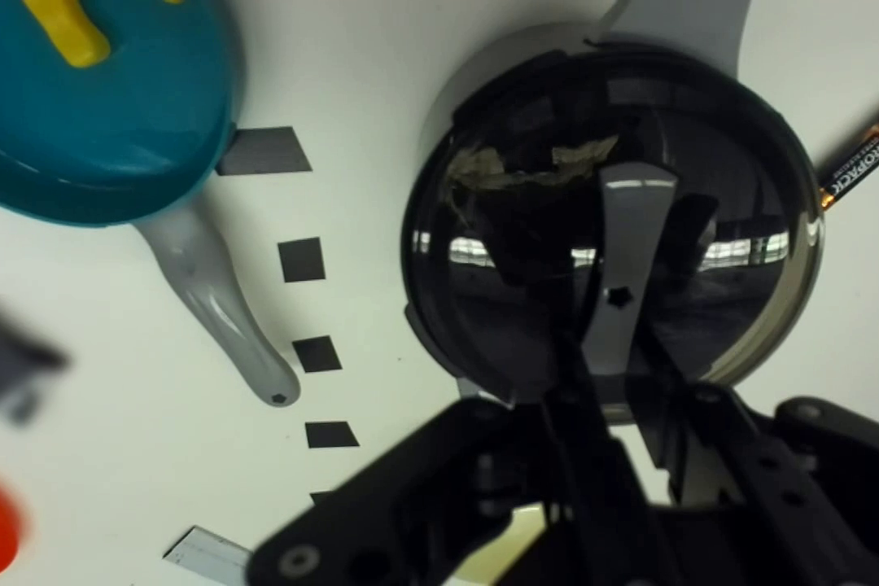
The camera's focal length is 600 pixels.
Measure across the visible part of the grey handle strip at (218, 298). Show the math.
Real span ≈ 9.5 cm
Edges: (167, 212), (281, 406)
Span in pixels = √((281 − 167)² + (406 − 212)²) = 225 px
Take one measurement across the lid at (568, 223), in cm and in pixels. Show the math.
Real span ≈ 10.9 cm
Edges: (404, 237), (818, 203)
Span in pixels = √((818 − 404)² + (237 − 203)²) = 415 px
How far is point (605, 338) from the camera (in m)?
0.158
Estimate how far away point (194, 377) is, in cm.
28.2
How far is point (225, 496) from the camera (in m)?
0.326
